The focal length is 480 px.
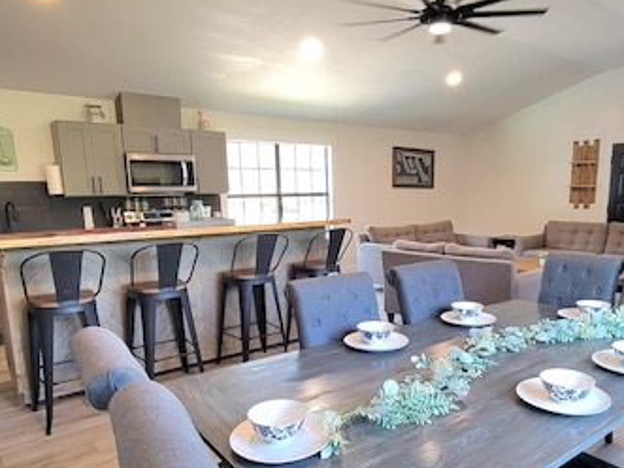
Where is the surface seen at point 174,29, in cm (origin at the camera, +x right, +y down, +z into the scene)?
(-111, -170, 446)

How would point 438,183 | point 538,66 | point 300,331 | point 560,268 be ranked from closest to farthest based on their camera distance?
point 300,331 < point 560,268 < point 538,66 < point 438,183

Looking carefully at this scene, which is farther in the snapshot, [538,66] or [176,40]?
[538,66]

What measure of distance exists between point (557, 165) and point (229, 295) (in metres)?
6.12

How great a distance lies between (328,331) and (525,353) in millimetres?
780

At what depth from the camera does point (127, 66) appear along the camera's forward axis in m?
4.95

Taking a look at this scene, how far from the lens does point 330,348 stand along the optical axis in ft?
6.07

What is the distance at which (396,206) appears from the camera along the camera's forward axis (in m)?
8.05

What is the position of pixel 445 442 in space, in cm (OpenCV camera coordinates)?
(34, 52, 112)

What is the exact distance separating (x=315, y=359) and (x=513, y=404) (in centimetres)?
72

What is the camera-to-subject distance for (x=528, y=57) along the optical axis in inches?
236

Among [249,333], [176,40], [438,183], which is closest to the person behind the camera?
[249,333]

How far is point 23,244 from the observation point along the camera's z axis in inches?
117

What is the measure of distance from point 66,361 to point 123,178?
2402mm

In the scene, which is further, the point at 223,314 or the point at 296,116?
the point at 296,116

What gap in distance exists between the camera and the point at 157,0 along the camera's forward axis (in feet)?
13.4

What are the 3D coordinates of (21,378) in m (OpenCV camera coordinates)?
(-1.80, 0.94, 3.24)

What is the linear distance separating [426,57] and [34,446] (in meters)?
5.13

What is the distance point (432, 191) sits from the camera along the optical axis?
8527 mm

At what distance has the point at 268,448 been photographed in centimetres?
111

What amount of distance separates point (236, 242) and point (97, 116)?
2497 mm

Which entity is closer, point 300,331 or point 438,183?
point 300,331

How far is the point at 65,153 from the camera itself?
16.6 feet
